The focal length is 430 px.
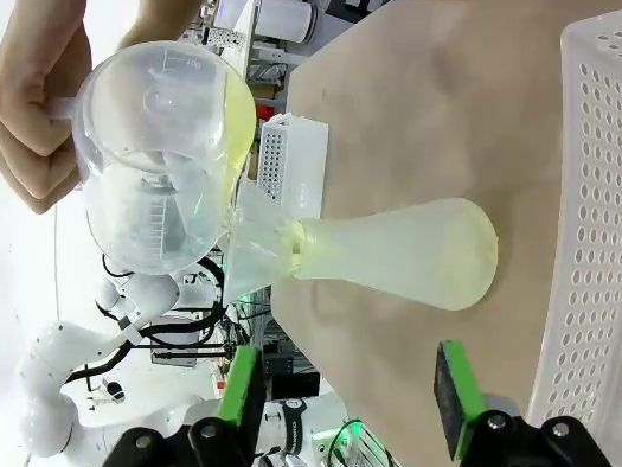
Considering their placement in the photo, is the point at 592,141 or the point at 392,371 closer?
the point at 592,141

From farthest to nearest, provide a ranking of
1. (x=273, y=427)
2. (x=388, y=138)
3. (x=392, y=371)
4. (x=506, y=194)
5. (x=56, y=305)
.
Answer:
(x=56, y=305)
(x=273, y=427)
(x=388, y=138)
(x=392, y=371)
(x=506, y=194)

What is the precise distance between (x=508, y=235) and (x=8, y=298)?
4509 millimetres

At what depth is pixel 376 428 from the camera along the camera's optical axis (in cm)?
52.9

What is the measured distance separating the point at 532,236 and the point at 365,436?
0.667 metres

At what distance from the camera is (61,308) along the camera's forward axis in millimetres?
3726

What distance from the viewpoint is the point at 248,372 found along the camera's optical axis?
0.138 meters

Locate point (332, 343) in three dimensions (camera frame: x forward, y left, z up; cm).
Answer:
(68.5, -3.4, -17.8)

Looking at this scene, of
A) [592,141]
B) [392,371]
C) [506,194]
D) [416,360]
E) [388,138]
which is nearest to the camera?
[592,141]

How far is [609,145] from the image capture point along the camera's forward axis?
210 millimetres

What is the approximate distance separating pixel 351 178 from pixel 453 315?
11.81 inches

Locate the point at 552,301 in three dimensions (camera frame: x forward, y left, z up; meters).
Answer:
(0.209, -0.132, -0.037)

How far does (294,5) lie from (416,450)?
3.319 m

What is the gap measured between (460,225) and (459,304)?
7.0cm

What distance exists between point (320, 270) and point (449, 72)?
265 mm

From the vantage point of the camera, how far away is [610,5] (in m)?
0.229

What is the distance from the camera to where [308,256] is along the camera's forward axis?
31.5 cm

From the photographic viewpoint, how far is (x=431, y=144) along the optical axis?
0.452 meters

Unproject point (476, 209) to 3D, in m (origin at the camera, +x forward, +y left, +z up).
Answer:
(0.358, -0.145, 0.022)

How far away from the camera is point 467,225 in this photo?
346mm

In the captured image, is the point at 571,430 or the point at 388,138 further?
the point at 388,138

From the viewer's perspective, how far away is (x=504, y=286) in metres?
0.341

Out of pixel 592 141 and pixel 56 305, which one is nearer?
pixel 592 141
